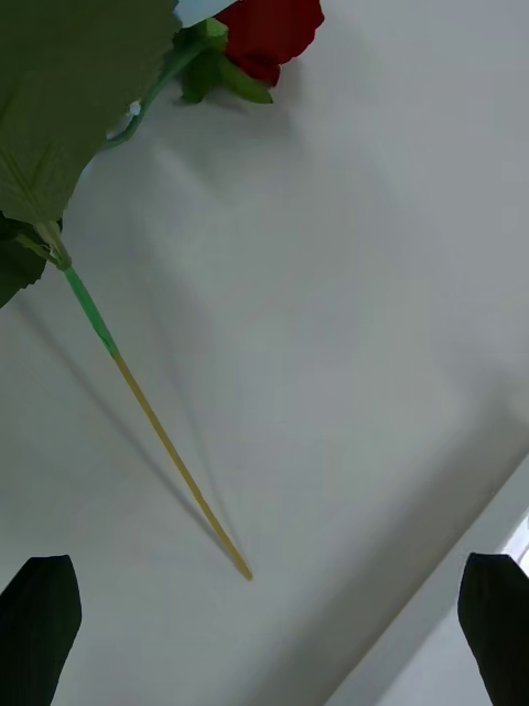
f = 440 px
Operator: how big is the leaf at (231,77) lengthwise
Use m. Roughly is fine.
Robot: 0.03 m
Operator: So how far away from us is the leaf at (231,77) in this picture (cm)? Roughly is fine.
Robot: 22 cm
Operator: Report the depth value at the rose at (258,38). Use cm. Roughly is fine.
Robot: 20 cm
